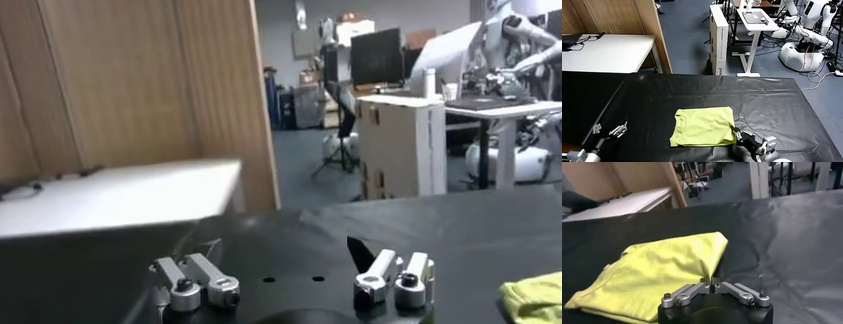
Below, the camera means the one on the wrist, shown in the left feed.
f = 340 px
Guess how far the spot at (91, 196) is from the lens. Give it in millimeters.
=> 936 millimeters
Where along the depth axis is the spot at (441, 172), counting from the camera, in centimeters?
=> 127.8 centimeters
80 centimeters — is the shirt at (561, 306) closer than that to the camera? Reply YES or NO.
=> YES
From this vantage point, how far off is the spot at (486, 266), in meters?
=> 0.419 meters
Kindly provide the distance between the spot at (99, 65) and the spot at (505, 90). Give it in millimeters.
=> 2606 millimeters
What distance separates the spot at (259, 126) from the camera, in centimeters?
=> 112.3 centimeters
